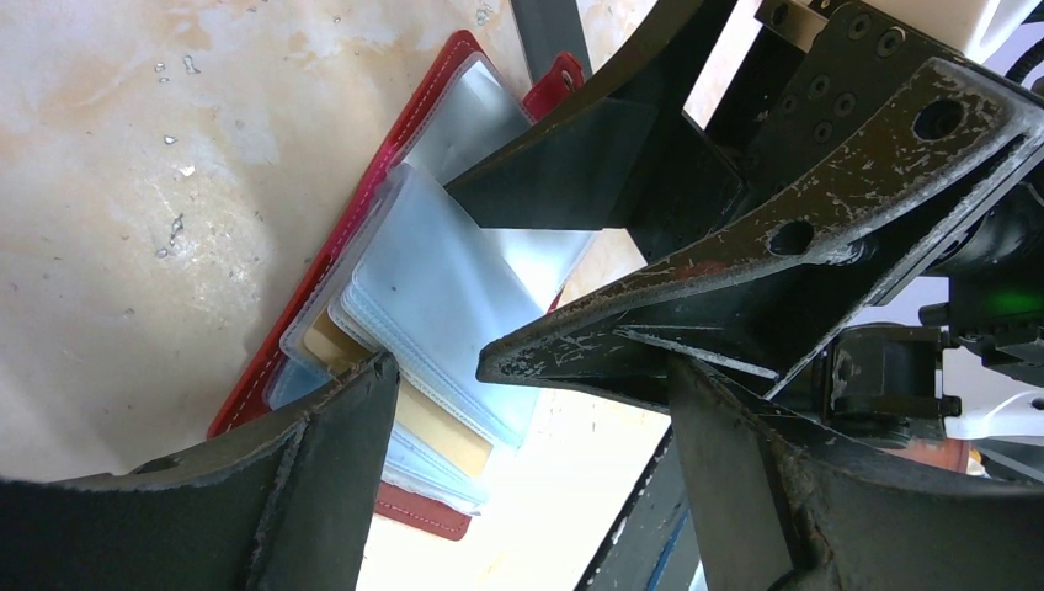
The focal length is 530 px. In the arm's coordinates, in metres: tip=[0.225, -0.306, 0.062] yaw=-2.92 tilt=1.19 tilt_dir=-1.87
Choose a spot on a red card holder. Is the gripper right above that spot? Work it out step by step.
Red card holder: pixel (408, 507)
Spot straight below the gripper: (530, 364)
Gap right in the picture: about -0.001 m
Gap up in the picture: about -0.050 m
Picture right, in the arm's axes = (cos(yaw), sin(yaw)) = (cos(-2.92), sin(-2.92)) = (-0.976, -0.220)
Picture up, in the arm's axes = (-sin(yaw), cos(yaw)) = (0.220, -0.976)
Move = gap right * picture right + gap up * picture up = -0.001 * (-0.976, -0.220) + (-0.050) * (0.220, -0.976) = (-0.010, 0.049) m
Target = tip + move = (0.225, -0.306) + (-0.010, 0.049) = (0.215, -0.257) m
Length of the move = sqrt((-0.010)^2 + 0.049^2) = 0.050 m
Lined up (within 0.02 m)? 0.050 >= 0.02, so no
